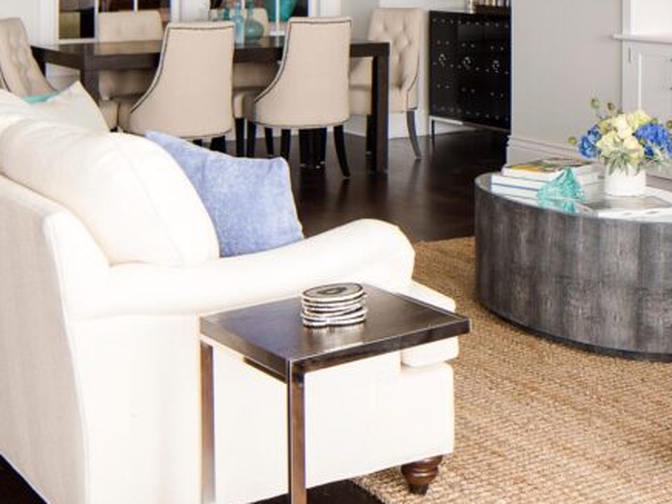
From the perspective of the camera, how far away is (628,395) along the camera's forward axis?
434 cm

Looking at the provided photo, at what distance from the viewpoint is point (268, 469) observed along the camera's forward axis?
3403mm

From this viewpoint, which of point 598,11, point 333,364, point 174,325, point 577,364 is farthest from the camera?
point 598,11

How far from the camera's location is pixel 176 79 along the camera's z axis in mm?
8081

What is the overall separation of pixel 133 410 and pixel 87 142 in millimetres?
578

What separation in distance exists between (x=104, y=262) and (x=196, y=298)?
197 mm

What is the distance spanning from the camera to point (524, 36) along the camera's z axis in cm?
888

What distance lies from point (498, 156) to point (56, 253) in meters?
6.60

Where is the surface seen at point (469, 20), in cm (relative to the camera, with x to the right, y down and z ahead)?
(84, -147, 985)

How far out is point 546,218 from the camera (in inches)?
191

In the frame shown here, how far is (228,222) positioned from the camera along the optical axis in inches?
137

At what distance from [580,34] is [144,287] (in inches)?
220

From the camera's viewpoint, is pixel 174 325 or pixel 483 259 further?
pixel 483 259

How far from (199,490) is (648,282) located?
1.89 m

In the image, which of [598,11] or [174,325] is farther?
[598,11]

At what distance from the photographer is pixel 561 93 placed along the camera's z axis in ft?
28.2

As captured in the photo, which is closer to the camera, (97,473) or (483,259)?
(97,473)

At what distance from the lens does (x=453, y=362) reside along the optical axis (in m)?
4.73

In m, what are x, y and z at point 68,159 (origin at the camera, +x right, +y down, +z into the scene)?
(-0.55, -0.19, 3.36)

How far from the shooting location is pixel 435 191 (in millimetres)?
8227

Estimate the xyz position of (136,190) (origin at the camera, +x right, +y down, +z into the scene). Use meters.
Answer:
(-0.40, -0.13, 3.26)

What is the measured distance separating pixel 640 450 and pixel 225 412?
3.71 ft

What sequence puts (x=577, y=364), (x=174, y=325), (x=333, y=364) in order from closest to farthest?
1. (x=333, y=364)
2. (x=174, y=325)
3. (x=577, y=364)
